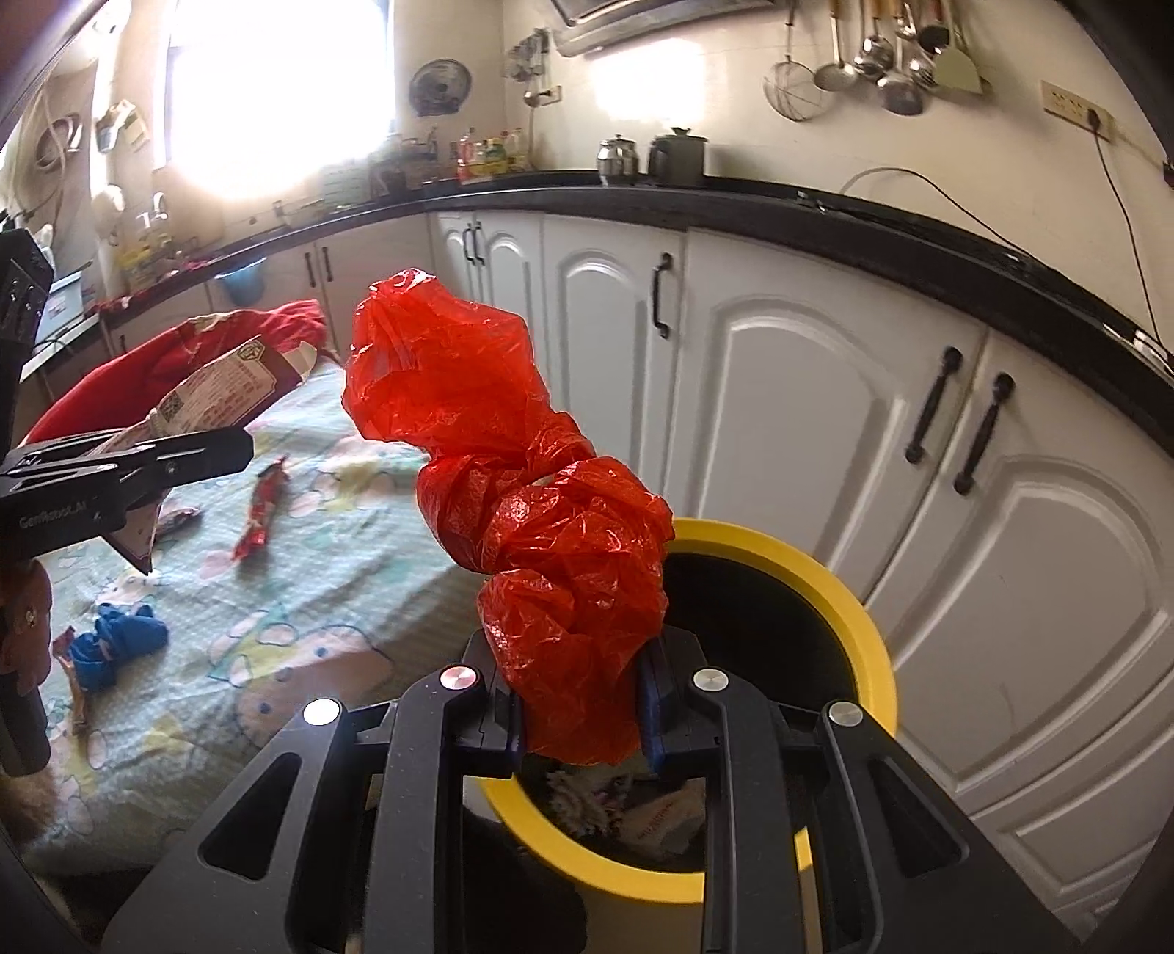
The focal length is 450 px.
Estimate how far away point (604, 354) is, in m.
0.781
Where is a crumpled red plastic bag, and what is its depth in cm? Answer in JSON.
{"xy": [544, 514], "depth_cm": 9.3}
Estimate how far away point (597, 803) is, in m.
0.277
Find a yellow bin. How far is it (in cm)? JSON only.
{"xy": [873, 646], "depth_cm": 23.7}
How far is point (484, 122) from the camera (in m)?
1.556
